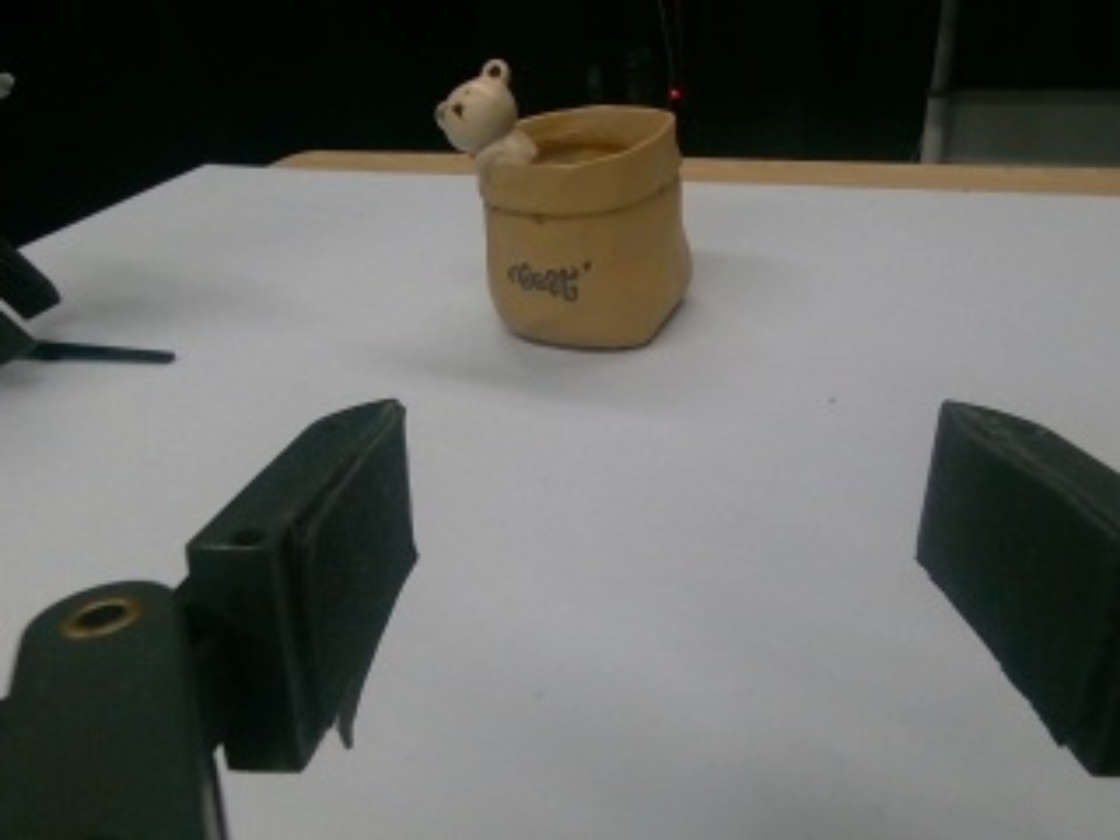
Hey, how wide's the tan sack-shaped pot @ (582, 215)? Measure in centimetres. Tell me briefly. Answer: The true width of the tan sack-shaped pot @ (582, 215) is 7.5 cm.
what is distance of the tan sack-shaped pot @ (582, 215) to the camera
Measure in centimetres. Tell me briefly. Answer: The range from the camera to the tan sack-shaped pot @ (582, 215) is 26.9 cm.
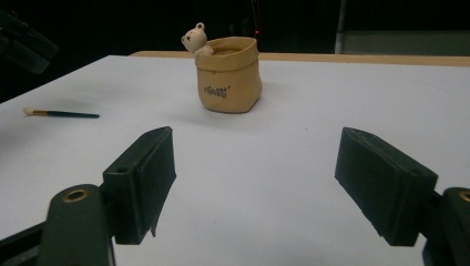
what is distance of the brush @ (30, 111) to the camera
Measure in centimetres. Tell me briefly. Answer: The range from the camera to the brush @ (30, 111) is 41.1 cm.
